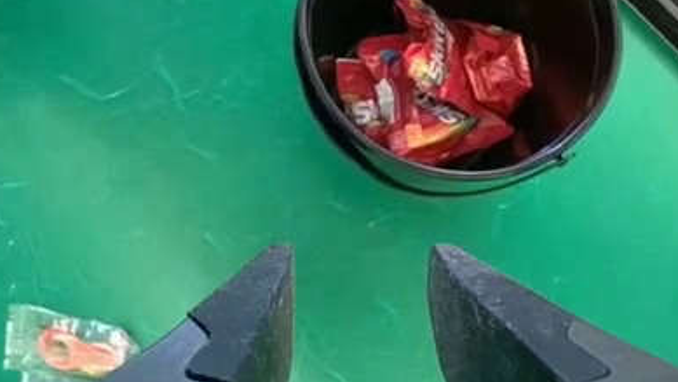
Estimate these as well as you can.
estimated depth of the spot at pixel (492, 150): 13.1 in
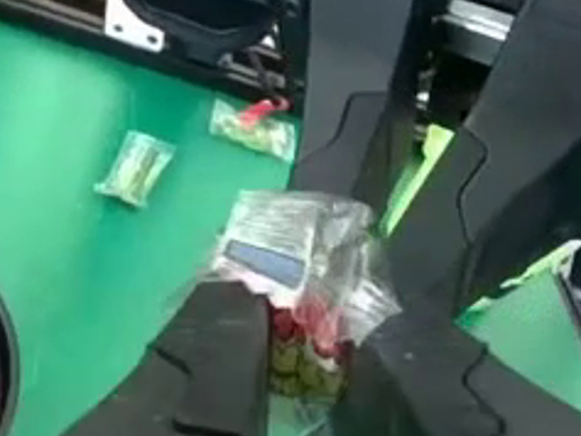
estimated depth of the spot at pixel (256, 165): 25.2 in
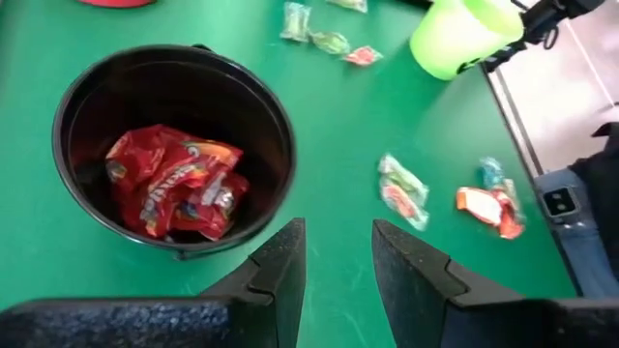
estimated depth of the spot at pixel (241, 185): 11.8 in
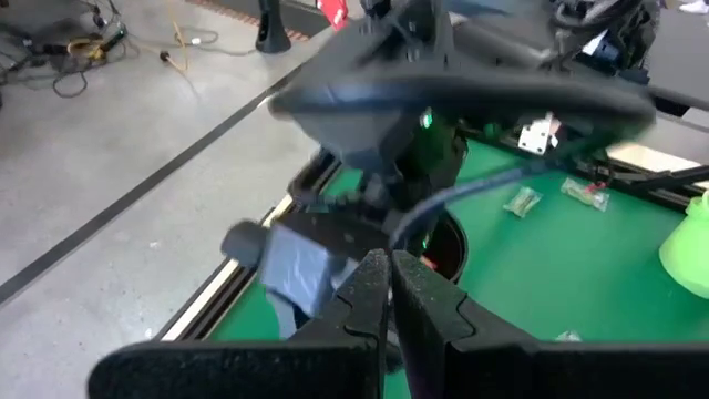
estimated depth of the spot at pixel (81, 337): 47.7 in
